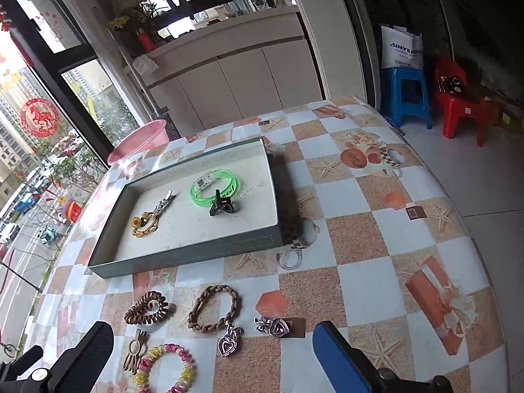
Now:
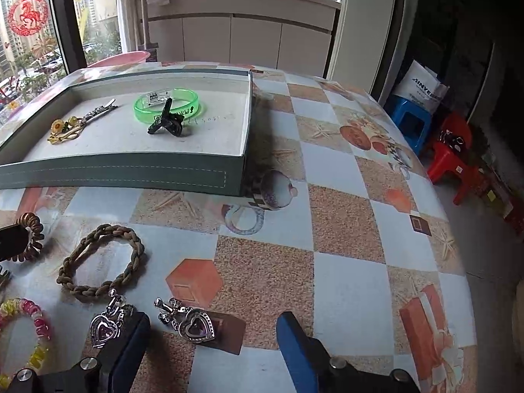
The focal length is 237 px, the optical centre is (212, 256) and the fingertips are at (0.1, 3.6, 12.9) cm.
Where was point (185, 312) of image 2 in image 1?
[270, 322]
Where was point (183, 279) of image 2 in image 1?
[265, 305]
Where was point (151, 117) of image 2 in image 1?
[208, 202]
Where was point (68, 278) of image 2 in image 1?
[195, 323]
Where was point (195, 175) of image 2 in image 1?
[254, 242]
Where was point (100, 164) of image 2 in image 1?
[191, 250]
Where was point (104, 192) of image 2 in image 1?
[198, 265]
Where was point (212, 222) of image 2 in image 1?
[272, 267]
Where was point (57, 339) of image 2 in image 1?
[195, 359]
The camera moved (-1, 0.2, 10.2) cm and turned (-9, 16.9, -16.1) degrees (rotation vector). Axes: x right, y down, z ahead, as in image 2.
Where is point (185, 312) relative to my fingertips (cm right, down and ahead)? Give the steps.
Match in image 1: (270, 322)
Lens distortion: too large to triangulate
Depth by eye ≈ 12.3 cm
Right of the camera = (x - centre x) * depth / focal length = (185 - 212) * 12.3 / 237 = -1.4 cm
Down from the camera = (y - centre y) * depth / focal length = (312 - 256) * 12.3 / 237 = 2.9 cm
Offset = (right, down, depth) - fingertips = (-1.4, 2.9, 12.3) - (0.1, 3.6, 12.9) = (-1.5, -0.7, -0.6) cm
Between the fingers? yes
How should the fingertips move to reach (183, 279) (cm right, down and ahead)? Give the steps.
Match in image 1: (265, 305)
Lens distortion: too large to triangulate
Depth by eye ≈ 13.7 cm
Right of the camera = (x - centre x) * depth / focal length = (183 - 212) * 13.7 / 237 = -1.7 cm
Down from the camera = (y - centre y) * depth / focal length = (279 - 256) * 13.7 / 237 = 1.3 cm
Offset = (right, down, depth) - fingertips = (-1.7, 1.3, 13.7) - (0.1, 3.6, 12.9) = (-1.8, -2.3, 0.8) cm
Between the fingers? no
